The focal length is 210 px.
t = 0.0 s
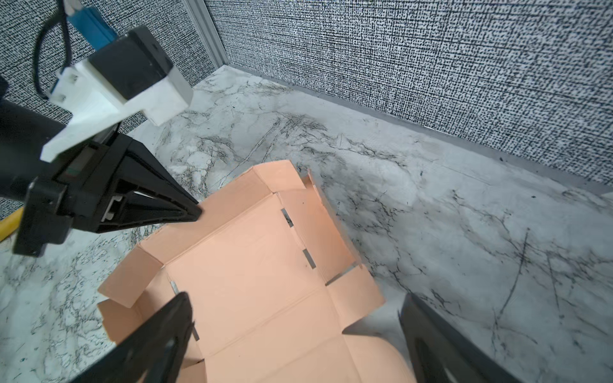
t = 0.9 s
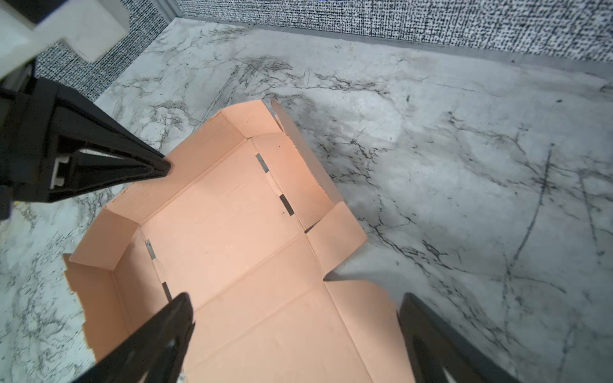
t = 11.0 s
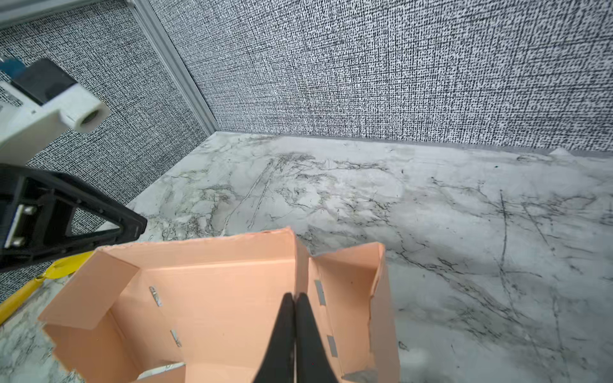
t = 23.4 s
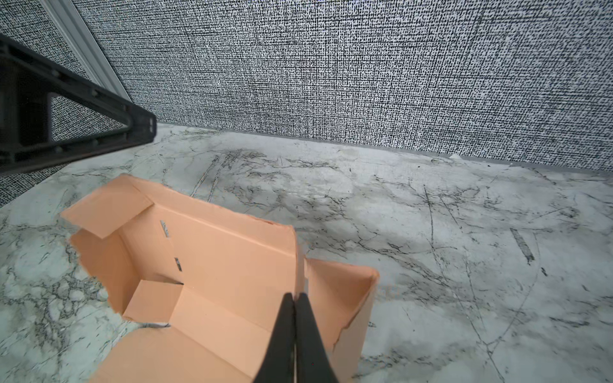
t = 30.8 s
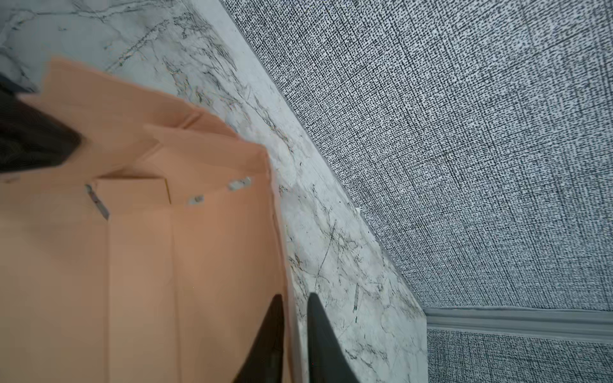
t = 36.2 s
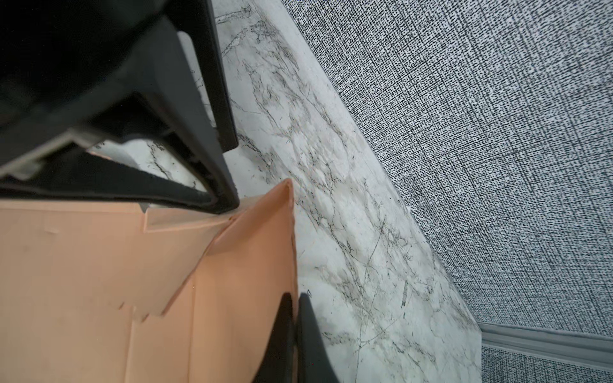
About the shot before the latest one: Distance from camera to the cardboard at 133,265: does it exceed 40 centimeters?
no
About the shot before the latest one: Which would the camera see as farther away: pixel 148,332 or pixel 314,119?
Looks like pixel 314,119.
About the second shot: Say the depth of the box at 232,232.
Estimated at 21.8 centimeters.
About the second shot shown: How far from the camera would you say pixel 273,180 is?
Pixel 273,180 sits about 21.9 centimeters away.
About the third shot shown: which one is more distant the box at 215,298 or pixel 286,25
I'd go with pixel 286,25.
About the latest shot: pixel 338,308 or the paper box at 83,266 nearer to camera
That's the paper box at 83,266.
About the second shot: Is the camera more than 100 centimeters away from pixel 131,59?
no
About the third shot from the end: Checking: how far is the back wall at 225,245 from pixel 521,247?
Approximately 33.6 centimeters.
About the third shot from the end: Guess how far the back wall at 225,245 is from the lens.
The depth is 15.5 centimeters.
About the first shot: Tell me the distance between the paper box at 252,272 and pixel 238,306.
Around 3.4 centimeters, point to point.
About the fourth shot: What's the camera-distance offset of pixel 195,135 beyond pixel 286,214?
It's 18.3 centimeters deeper.
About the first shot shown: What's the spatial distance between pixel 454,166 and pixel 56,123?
roughly 40.0 centimeters
